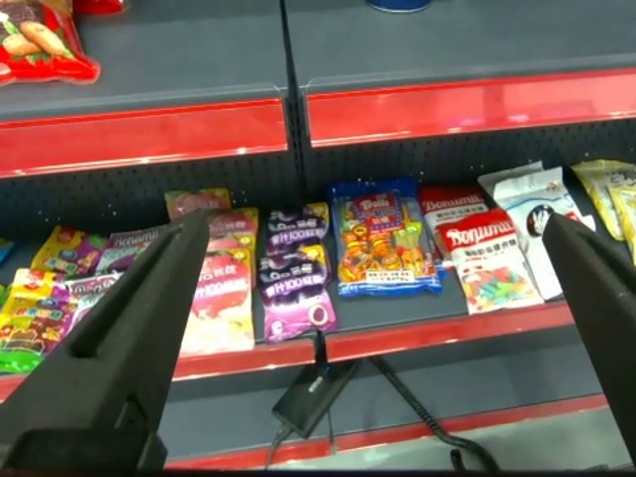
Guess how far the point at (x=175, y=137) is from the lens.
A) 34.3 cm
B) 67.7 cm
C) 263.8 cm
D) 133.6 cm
A)
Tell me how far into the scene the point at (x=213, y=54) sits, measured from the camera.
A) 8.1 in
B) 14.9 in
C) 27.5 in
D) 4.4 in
B)
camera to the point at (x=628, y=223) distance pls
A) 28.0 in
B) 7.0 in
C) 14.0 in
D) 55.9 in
A)
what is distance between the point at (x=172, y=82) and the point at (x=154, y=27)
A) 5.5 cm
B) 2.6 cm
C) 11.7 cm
C)
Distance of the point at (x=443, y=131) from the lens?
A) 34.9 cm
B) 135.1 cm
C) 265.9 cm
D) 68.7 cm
A)
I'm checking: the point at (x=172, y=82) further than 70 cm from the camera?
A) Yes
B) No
B)
